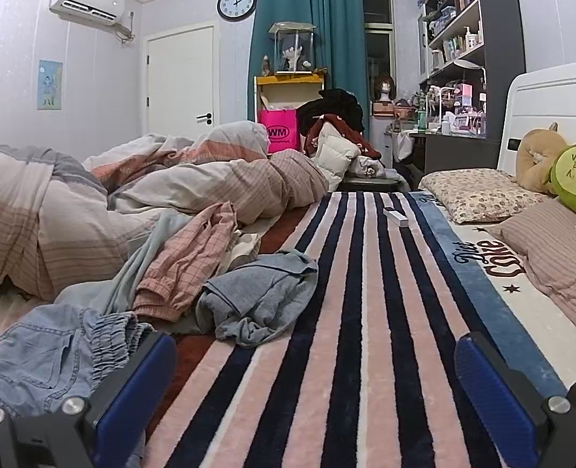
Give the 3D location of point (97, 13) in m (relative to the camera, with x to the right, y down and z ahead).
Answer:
(-1.782, -1.983, 2.129)

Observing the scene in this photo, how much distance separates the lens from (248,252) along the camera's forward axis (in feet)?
1.969

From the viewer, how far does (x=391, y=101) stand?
9.433 feet

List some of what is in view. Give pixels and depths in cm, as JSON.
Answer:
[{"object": "grey-blue garment", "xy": [260, 301], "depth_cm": 47.6}, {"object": "bunched duvet", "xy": [104, 204], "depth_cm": 59.2}, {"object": "striped blanket", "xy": [352, 361], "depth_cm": 39.6}]

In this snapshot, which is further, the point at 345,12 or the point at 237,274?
the point at 345,12

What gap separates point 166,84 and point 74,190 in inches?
125.03

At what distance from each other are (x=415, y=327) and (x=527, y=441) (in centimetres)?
43.6

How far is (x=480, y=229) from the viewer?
0.868 metres

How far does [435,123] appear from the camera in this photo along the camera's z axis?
163.4 cm

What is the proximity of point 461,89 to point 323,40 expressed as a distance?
1.445 metres

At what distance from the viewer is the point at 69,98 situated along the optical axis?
2.207 metres

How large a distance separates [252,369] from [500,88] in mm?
1720

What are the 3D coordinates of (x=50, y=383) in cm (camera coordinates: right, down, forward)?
(-27.9, 16.9, 27.8)

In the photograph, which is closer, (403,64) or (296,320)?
(296,320)

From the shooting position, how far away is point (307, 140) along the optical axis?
2283 mm

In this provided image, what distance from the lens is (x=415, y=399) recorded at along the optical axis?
0.314 meters

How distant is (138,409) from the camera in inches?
3.31
